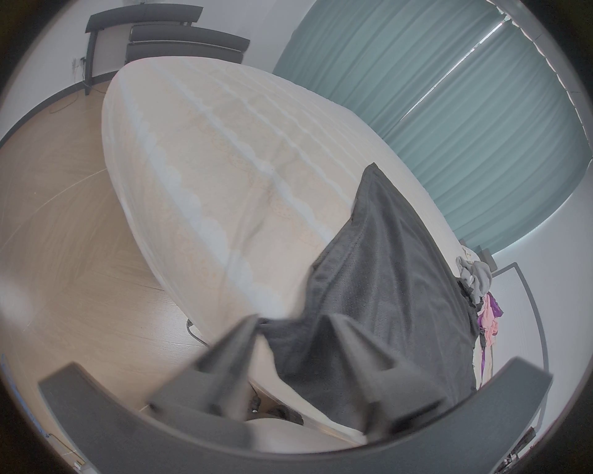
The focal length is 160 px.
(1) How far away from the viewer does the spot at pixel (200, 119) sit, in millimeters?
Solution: 132 millimeters
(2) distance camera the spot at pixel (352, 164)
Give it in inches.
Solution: 10.8 inches
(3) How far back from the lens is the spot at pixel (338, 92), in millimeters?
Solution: 1271 millimeters
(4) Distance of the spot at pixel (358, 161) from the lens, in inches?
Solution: 11.8 inches
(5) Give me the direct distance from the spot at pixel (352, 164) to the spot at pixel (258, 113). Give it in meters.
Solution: 0.185 meters
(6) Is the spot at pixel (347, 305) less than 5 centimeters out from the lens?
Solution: no
